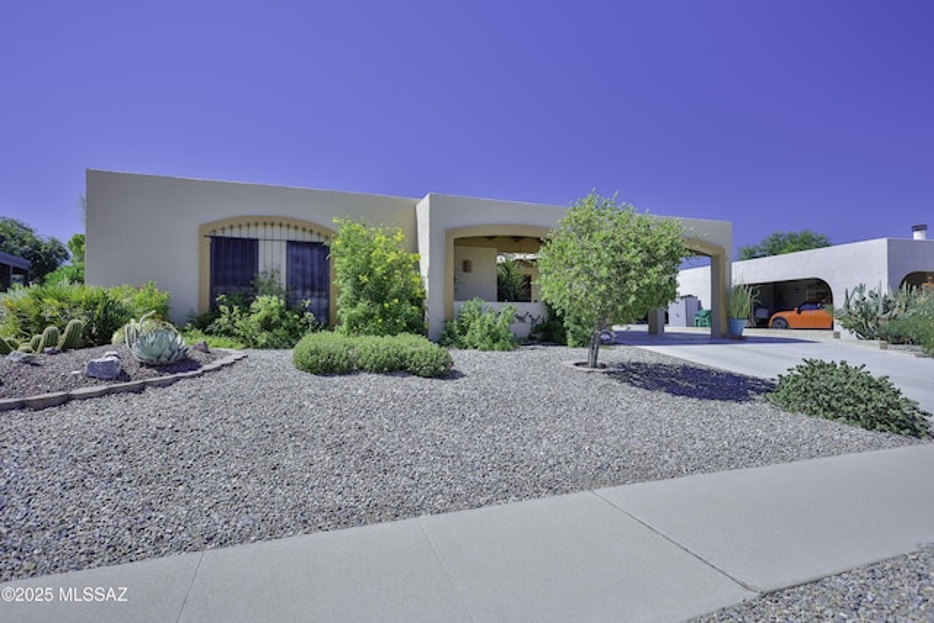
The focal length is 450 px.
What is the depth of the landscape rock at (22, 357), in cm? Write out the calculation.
Edge pixels: (5, 356), (34, 359)
Real size ≈ 36.3 cm
Size in pixels = √((34 - 5)² + (359 - 356)²) = 29 px
Depth = focal length × real size / size in pixels = 450 × 36.3 / 29 = 563.3 cm
